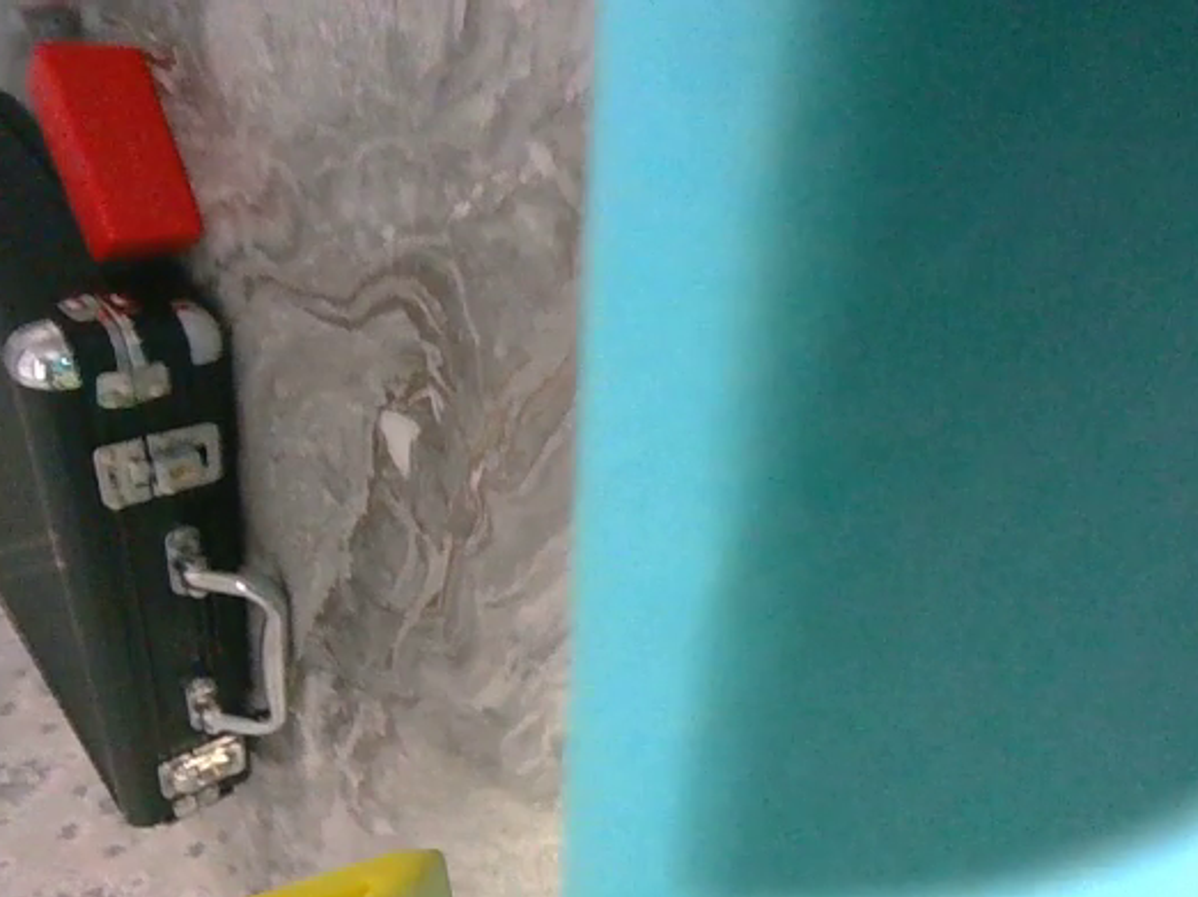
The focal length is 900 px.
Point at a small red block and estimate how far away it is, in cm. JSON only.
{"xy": [95, 92], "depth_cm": 28.1}
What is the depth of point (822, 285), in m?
0.127
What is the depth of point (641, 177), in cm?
14.6
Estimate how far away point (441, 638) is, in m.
0.280
